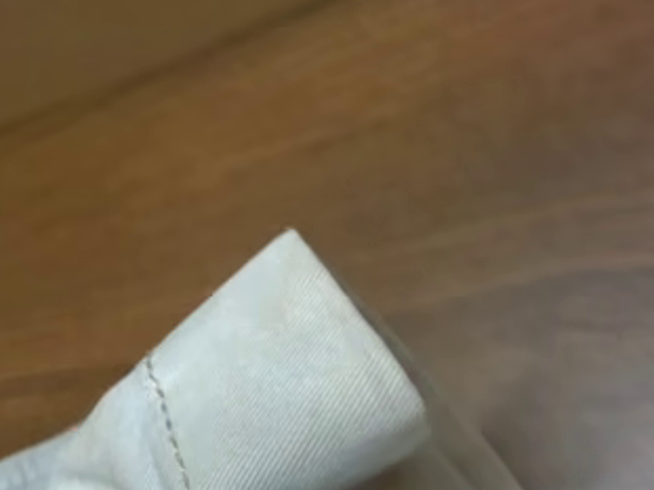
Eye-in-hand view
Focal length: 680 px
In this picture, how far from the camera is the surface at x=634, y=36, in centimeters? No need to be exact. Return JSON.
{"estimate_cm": 26}
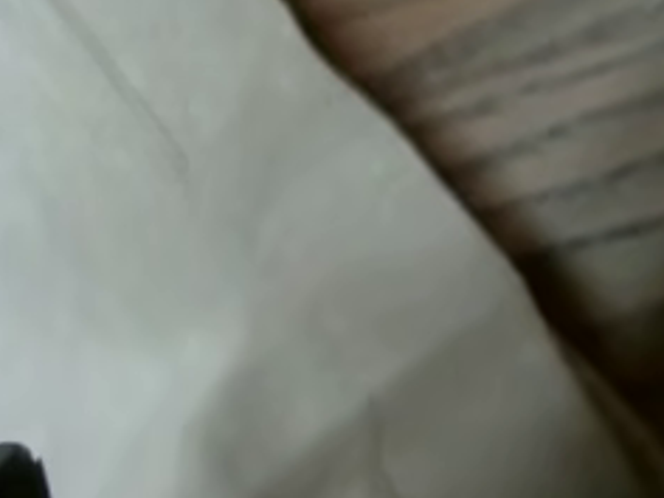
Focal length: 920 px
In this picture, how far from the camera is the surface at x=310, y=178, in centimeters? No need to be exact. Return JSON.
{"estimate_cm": 14}
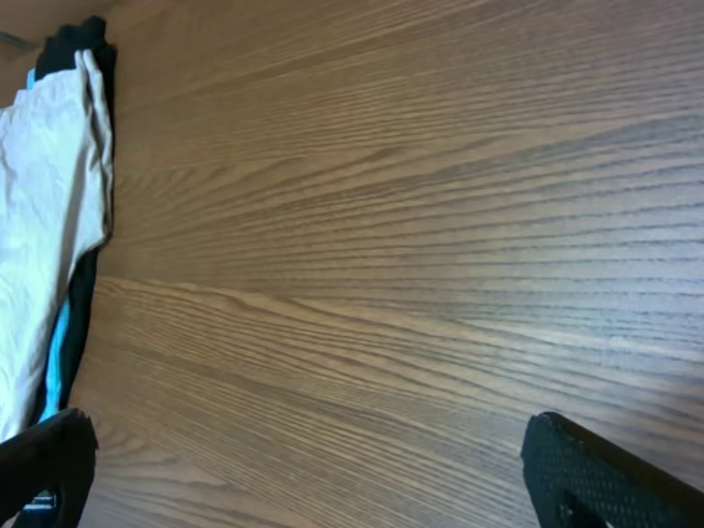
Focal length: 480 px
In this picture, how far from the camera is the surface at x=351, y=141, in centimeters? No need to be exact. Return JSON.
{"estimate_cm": 38}
